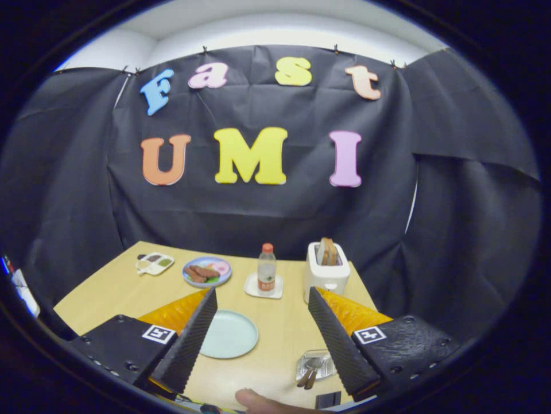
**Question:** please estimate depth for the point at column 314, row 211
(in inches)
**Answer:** I'd say 35.0 in.

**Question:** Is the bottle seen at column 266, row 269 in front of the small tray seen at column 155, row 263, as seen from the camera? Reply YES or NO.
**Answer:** YES

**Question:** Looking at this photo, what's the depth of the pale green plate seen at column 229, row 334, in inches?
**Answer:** Around 14.9 in.

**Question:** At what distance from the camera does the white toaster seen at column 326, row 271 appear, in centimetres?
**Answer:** It's 48.0 cm away.

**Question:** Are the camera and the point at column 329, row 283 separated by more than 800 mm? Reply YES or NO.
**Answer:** NO

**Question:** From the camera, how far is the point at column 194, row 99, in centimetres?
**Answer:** Somewhere near 79.7 cm.

